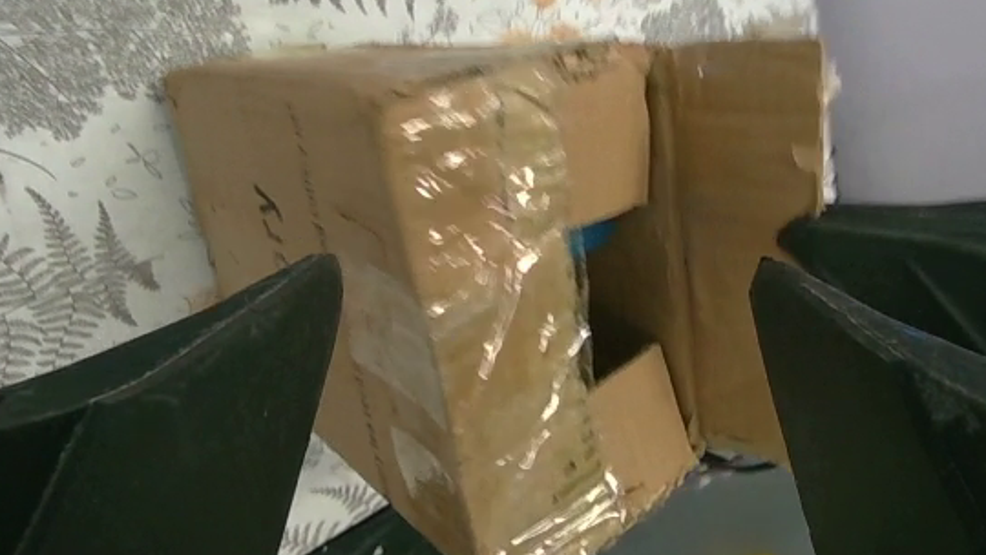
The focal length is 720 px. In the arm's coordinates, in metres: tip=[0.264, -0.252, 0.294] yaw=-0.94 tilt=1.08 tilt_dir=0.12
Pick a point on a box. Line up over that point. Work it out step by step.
Box: at (444, 170)
Going straight down, the gripper lands at: (428, 257)
Offset right in the picture ≈ 0.002 m
Offset up in the picture ≈ 0.022 m
Picture right, in the arm's axes = (cos(yaw), sin(yaw)) = (cos(-0.94), sin(-0.94)) = (0.590, -0.808)
Picture up, in the arm's axes = (-sin(yaw), cos(yaw)) = (0.808, 0.590)
Move = offset right × picture right + offset up × picture up = 0.002 × (0.590, -0.808) + 0.022 × (0.808, 0.590) = (0.019, 0.011) m
Target = tip + move = (0.264, -0.252) + (0.019, 0.011) = (0.283, -0.241) m
Length of the move = √(0.019² + 0.011²) = 0.022 m
Lined up to begin with (within 0.02 m)? 0.022 ≥ 0.02, so no
